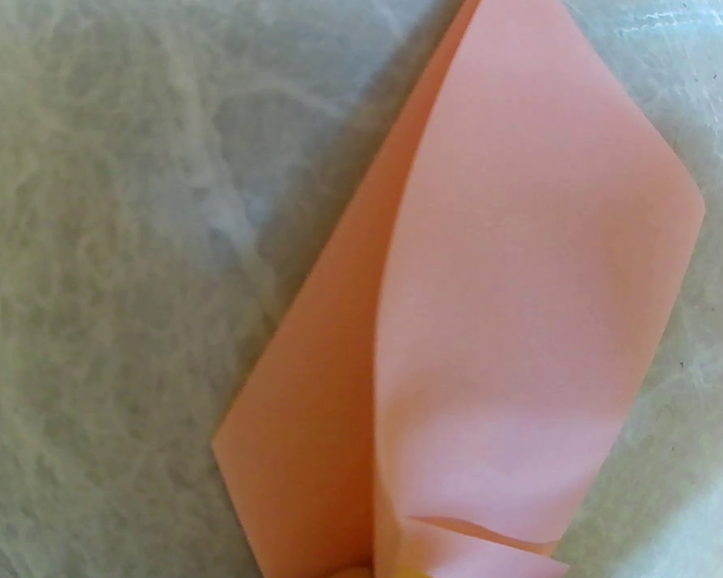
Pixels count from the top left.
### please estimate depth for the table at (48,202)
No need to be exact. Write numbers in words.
Fifty-five millimetres

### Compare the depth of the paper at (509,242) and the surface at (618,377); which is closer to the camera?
The paper at (509,242)

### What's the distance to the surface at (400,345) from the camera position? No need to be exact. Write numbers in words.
Eighty-four millimetres

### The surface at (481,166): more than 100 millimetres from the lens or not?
No

